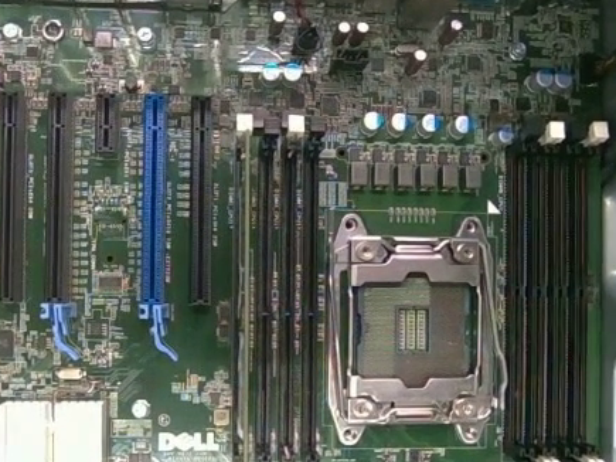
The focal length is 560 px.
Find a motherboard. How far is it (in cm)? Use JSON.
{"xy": [258, 240], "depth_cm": 25.0}
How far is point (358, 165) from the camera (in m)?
0.252
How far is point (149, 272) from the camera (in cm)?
24.5
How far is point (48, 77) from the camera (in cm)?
24.8
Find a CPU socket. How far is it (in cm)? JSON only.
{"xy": [412, 335], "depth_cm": 25.2}
